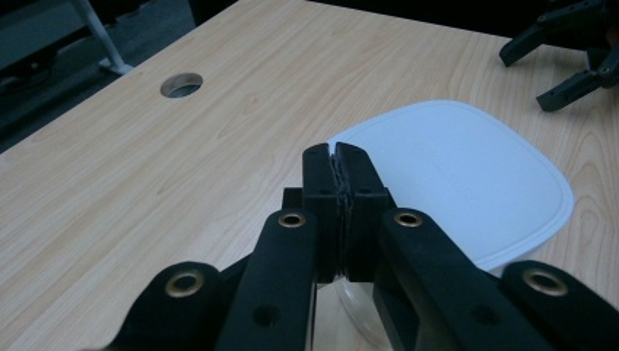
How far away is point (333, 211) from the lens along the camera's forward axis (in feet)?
0.276

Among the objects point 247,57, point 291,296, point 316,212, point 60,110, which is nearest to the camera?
point 291,296

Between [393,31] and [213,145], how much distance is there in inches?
11.05

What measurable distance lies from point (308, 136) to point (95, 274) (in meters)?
0.198

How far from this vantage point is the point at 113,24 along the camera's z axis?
1.692 meters

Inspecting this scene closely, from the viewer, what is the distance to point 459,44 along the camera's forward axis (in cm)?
38.3

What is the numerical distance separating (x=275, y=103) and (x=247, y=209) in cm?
13.2

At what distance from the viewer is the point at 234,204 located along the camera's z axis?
253mm

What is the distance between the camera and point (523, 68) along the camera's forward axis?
1.132ft

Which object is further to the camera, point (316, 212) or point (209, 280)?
point (316, 212)

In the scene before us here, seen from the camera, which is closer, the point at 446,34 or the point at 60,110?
the point at 446,34

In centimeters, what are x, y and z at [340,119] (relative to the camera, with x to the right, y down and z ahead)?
(3.0, -5.5, 30.9)

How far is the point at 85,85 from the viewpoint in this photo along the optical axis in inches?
58.78

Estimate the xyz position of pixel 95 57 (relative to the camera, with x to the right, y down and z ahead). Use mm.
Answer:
(-1127, -621, 1654)

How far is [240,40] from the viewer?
421 millimetres

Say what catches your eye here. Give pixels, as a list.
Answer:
- white lid (467,179)

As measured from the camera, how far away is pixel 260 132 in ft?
1.000

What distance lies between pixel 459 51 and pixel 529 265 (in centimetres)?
37.9
